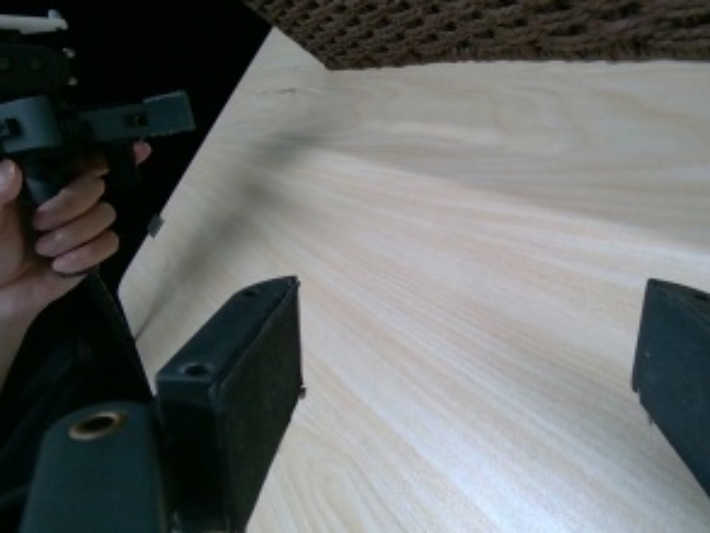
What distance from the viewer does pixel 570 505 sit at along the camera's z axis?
0.135 meters

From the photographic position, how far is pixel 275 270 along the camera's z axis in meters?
0.340

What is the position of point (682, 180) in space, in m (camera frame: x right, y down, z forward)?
(0.100, -0.026, 0.150)

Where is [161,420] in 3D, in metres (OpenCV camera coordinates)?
(-0.024, 0.020, 0.070)

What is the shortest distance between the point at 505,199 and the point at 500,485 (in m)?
0.108

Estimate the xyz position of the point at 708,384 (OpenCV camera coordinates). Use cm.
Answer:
(5.1, 1.7, 7.0)

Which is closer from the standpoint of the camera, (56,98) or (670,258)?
(670,258)

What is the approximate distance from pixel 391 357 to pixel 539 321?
0.070 metres

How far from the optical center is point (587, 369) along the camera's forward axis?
14.8cm

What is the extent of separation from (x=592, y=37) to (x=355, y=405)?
0.565 ft

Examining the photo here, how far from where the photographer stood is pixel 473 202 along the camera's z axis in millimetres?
220

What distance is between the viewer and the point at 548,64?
8.71 inches

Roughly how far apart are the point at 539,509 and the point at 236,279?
279 mm

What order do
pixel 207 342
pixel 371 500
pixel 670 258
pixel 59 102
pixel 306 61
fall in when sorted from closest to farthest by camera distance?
1. pixel 207 342
2. pixel 670 258
3. pixel 371 500
4. pixel 59 102
5. pixel 306 61

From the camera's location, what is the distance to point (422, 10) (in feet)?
0.830

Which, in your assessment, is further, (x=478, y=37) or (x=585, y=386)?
(x=478, y=37)

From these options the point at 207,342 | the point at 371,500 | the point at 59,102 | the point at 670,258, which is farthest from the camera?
the point at 59,102

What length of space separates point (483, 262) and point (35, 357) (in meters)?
0.500

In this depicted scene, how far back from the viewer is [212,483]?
0.070m

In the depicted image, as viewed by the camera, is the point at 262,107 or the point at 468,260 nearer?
the point at 468,260

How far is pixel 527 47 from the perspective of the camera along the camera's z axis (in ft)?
0.733

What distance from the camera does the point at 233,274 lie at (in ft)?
1.265

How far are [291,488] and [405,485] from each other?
0.221 feet
